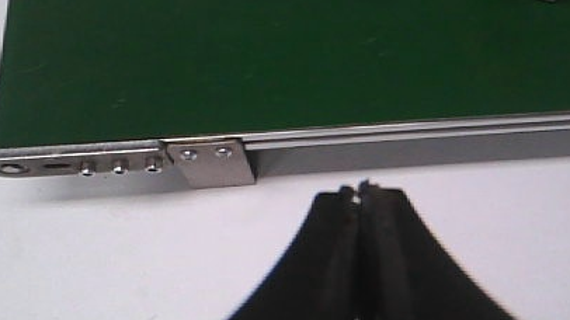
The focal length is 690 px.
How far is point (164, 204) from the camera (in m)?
0.362
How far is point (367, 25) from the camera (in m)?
0.330
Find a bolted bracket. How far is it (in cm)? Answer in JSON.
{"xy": [208, 164], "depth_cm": 33.1}
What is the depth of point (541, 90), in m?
0.318
